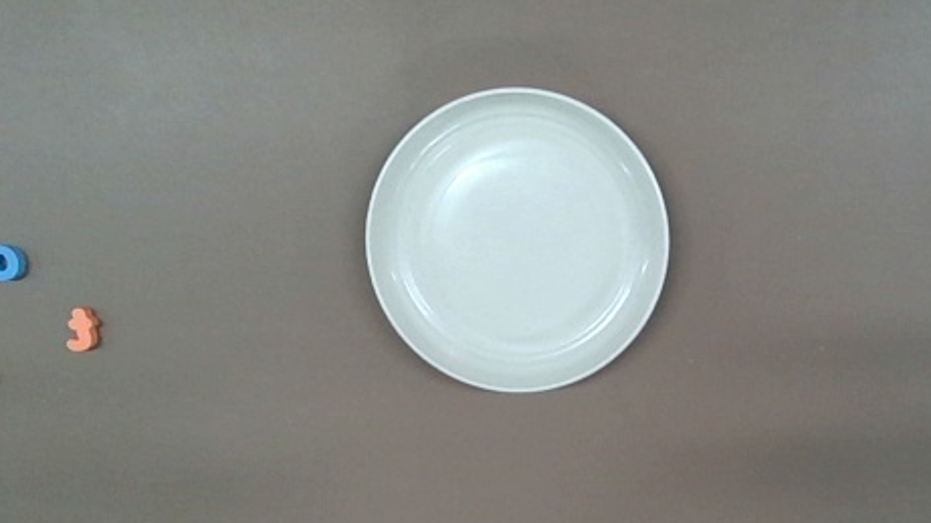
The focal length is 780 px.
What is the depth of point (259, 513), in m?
0.58
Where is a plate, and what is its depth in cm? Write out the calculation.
Position in the image: (520, 229)
Endpoints: (366, 240), (667, 240)
Size in the image = 667 - 366 = 301 px
Real size ≈ 19.8 cm
Depth = focal length × real size / size in the image = 780 × 19.8 / 301 = 51.3 cm
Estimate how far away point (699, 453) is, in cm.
56.9
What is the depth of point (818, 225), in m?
0.53
